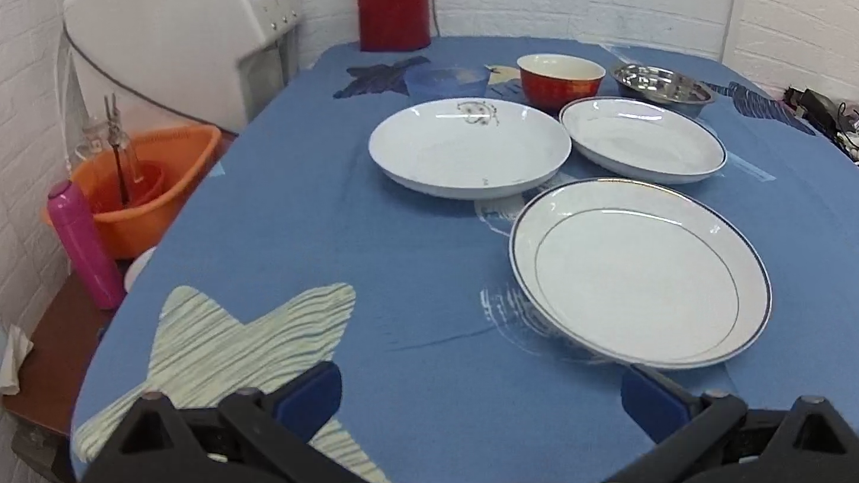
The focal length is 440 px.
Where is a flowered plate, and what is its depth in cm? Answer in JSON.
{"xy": [468, 147], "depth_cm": 42.7}
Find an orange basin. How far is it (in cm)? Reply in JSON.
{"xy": [143, 189], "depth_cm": 59.9}
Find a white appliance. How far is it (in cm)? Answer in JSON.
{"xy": [184, 20], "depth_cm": 53.3}
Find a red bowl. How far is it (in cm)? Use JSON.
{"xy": [560, 80], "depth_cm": 46.5}
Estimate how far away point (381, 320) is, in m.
0.265
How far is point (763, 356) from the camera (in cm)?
24.8
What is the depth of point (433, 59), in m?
0.697
